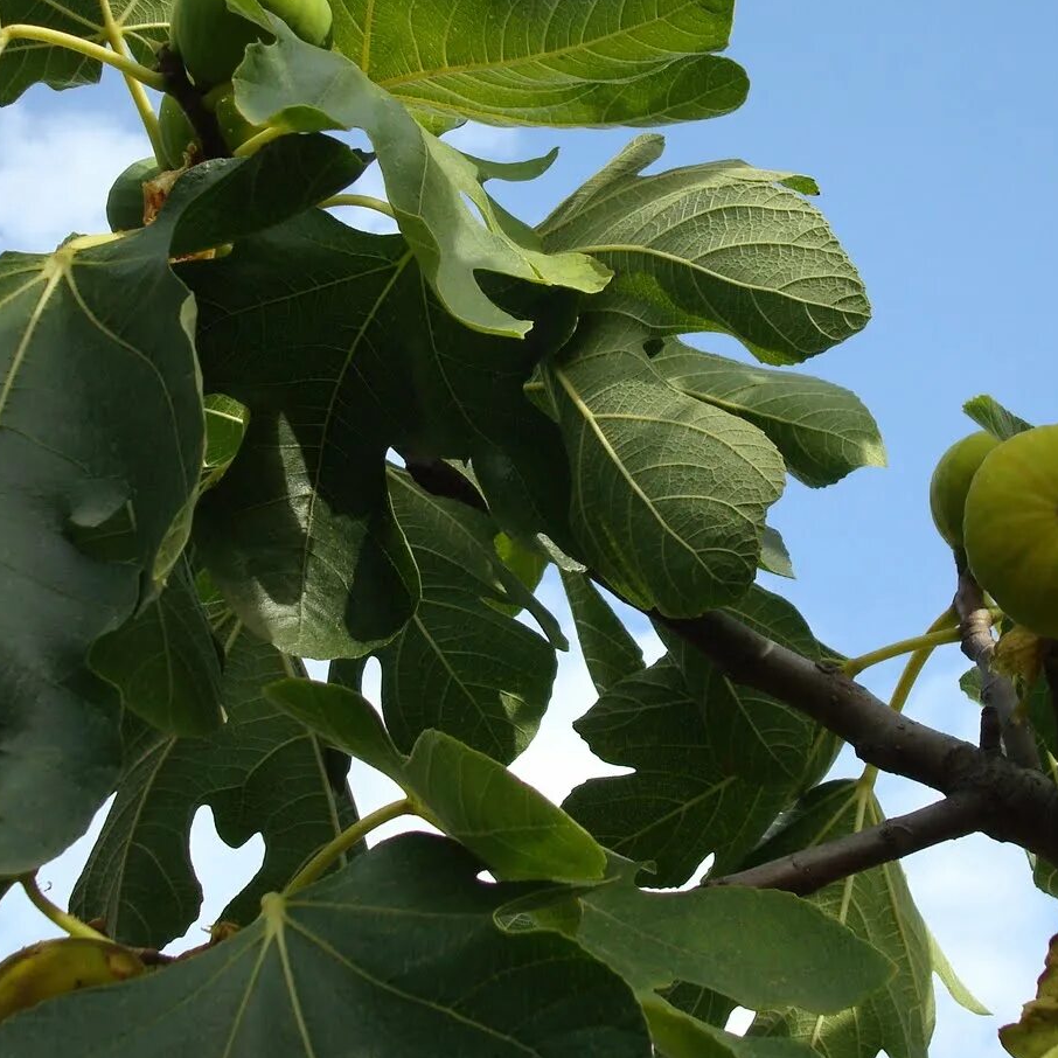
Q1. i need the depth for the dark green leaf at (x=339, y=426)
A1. 25.0in

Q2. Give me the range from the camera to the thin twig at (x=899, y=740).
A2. 25.4in

